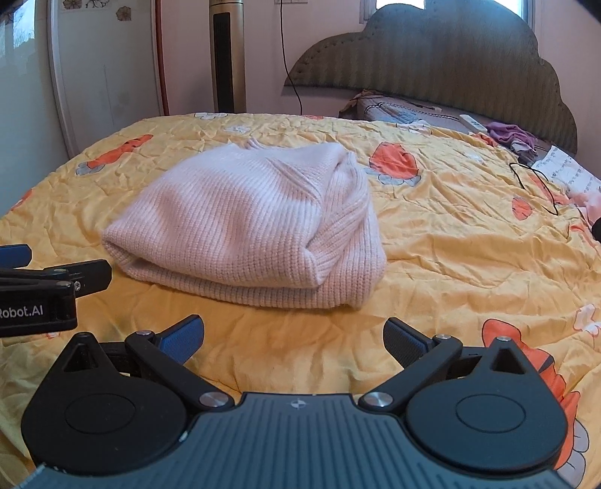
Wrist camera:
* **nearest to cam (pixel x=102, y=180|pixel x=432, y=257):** Pixel x=432, y=257.
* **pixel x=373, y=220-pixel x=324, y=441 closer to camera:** Pixel x=324, y=441.
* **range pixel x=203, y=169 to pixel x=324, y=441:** 27.7 cm.
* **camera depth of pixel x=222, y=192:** 24.1 cm.
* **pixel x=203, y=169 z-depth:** 27.2 cm.
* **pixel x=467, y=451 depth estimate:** 3.6 cm.
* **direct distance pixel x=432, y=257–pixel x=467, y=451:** 26.8 cm.
